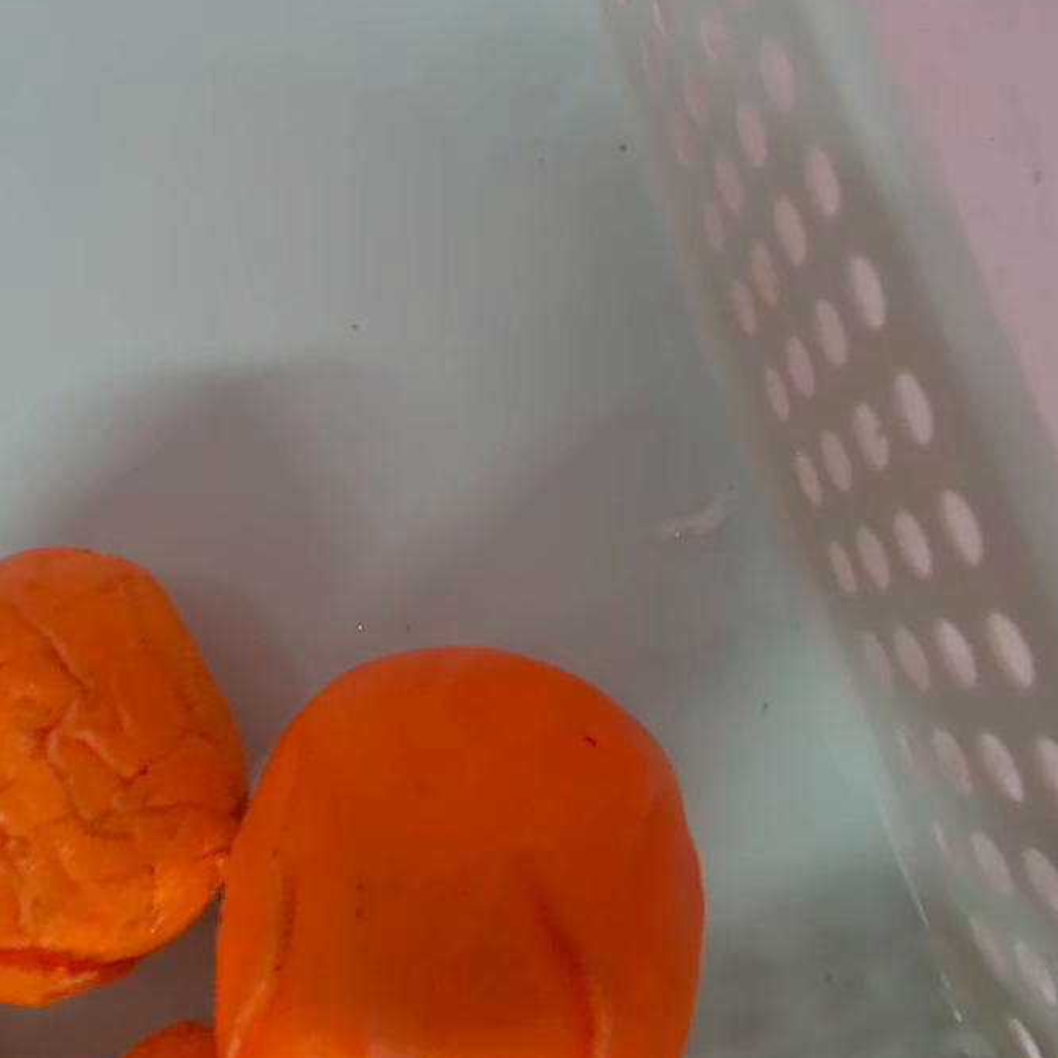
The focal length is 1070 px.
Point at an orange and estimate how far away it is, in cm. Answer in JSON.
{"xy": [461, 913], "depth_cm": 13.1}
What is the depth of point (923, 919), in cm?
18.6
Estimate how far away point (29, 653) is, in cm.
14.9
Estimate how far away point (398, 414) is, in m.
0.207
